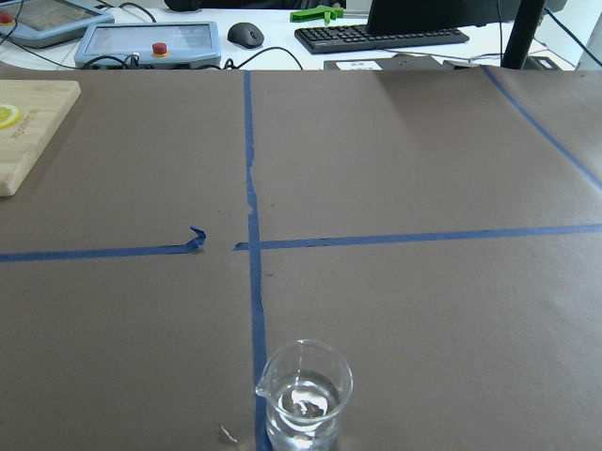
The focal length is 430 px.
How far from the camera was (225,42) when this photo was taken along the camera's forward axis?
3.471 feet

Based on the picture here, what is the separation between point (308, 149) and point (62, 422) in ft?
1.218

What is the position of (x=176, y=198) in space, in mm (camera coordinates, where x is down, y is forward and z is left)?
(-26, 446, 129)

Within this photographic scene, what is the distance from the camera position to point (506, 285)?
0.382 meters

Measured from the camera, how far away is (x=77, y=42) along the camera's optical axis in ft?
3.341

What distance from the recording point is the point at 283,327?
1.105 ft

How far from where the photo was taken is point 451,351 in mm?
328

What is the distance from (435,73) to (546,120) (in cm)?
19.6

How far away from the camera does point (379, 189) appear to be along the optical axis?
0.478m

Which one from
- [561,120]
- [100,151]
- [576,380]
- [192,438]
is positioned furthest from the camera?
[561,120]

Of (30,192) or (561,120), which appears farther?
(561,120)

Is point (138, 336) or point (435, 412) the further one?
point (138, 336)

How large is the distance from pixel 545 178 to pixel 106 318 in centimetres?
48.6

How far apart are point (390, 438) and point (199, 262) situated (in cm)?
20.8

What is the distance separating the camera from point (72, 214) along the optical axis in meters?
0.420

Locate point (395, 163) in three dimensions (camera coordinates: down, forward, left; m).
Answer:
(-0.072, 0.517, -0.111)

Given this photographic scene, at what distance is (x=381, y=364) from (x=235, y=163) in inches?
11.16

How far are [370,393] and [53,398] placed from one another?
211 mm

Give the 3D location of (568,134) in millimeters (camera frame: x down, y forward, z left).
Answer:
(-122, 594, -365)

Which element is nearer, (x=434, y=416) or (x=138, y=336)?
(x=434, y=416)

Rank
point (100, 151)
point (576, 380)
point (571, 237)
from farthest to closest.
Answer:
point (100, 151)
point (571, 237)
point (576, 380)

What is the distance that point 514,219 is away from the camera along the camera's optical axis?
451 millimetres

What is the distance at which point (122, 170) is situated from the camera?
0.478 m
